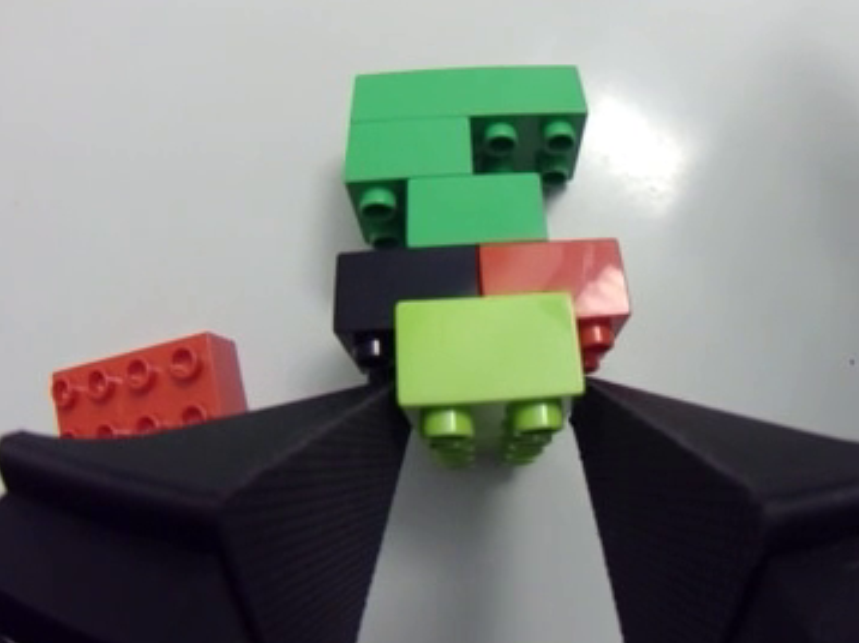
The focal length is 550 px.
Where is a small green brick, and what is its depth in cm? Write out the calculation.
Location: (478, 209)
Opposite edges: (407, 213), (542, 206)
Size in pixels = √((542 − 407)² + (213 − 206)²) = 135 px
Physical size ≈ 3.1 cm
Depth = focal length × physical size ÷ size in pixels = 550 × 3.1 ÷ 135 = 12.6 cm
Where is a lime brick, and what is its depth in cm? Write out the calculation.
Location: (483, 346)
Opposite edges: (399, 385), (581, 375)
Size in pixels = √((581 − 399)² + (385 − 375)²) = 182 px
Physical size ≈ 3.0 cm
Depth = focal length × physical size ÷ size in pixels = 550 × 3.0 ÷ 182 = 9.1 cm
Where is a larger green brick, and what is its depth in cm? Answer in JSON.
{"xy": [521, 104], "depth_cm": 14.1}
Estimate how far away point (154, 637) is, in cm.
3.0
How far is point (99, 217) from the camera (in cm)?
16.3
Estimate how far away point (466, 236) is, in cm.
12.1
